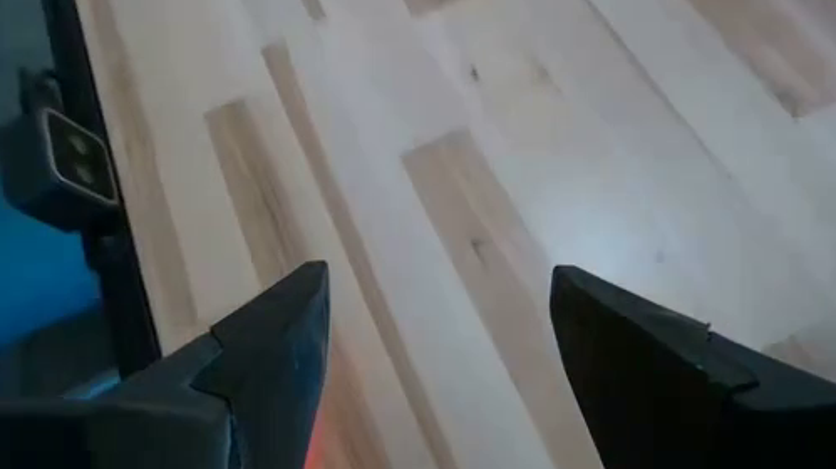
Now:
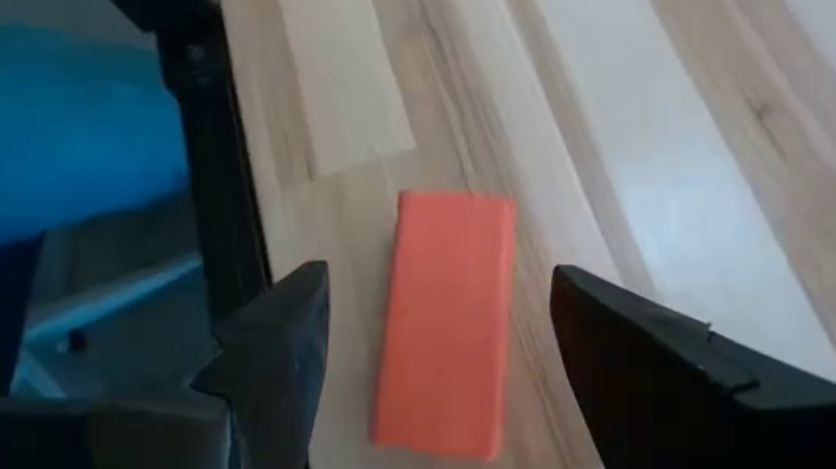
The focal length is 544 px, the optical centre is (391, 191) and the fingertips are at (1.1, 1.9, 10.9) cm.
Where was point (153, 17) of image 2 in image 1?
[73, 224]
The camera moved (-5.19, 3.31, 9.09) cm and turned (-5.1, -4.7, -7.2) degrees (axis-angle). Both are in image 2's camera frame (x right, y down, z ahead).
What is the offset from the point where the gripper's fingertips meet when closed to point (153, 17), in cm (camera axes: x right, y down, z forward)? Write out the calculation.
Same point in image 1: (73, 224)
Lens distortion: small
With the camera's turn undone = (73, 224) rotated by (5.1, 4.7, 7.2) degrees = (131, 140)
Disparity in y = 140 − 17 = 123 px
Pixels from centre = 140 − 191 = -51 px
Depth = (focal length × move down − pixels from centre × move ahead) / disparity = (544 × 3.31 − (-51) × 9.09) / 123 = (1800.64 − (-463.59)) / 123 = 2264.23 / 123 = 18.4 cm
Right of the camera = (x − centre x) × depth / focal length = (153 − 391) × 18.4 / 544 = -8.0 cm
Down from the camera = (y − centre y) × depth / focal length = (17 − 191) × 18.4 / 544 = -5.9 cm
Offset = (right, down, depth) − fingertips = (-8.0, -5.9, 18.4) − (1.1, 1.9, 10.9) = (-9.1, -7.8, 7.5) cm
Would the fingertips close on that exact spot? no
